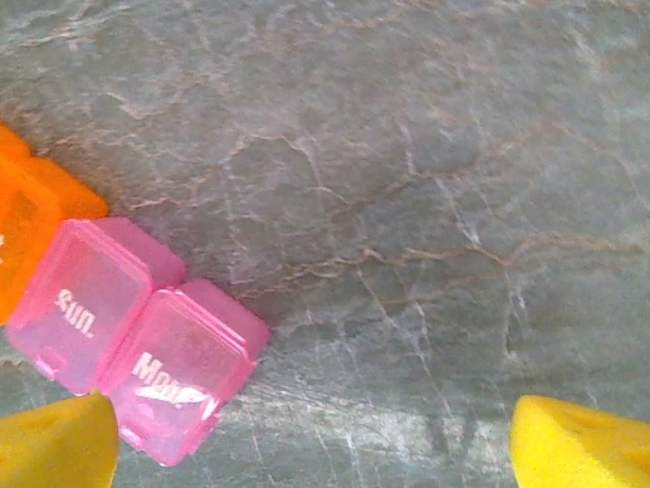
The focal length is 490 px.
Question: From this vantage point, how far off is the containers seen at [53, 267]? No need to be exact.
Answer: 12 cm

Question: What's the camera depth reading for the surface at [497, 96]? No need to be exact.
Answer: 12 cm

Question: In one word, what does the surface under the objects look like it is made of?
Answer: Stone

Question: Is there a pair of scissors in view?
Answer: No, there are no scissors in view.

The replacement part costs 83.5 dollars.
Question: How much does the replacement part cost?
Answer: The replacement part costs 83.5 dollars.

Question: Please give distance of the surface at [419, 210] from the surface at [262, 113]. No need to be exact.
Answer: 5 cm

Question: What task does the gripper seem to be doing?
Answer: It seems to be reaching toward a colorful weekly pill organizer, perhaps to pick it up or open it.

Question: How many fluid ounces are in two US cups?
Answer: There are 16 US fluid ounces in two US cups.

